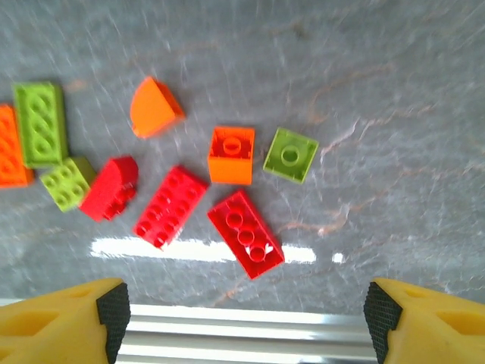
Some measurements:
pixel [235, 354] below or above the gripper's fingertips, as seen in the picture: Below.
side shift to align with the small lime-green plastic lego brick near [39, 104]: Left 16.4 cm.
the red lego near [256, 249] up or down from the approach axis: Down.
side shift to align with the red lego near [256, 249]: Right 0.8 cm.
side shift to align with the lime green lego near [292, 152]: Right 3.4 cm.
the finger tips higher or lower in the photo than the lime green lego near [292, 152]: Lower.
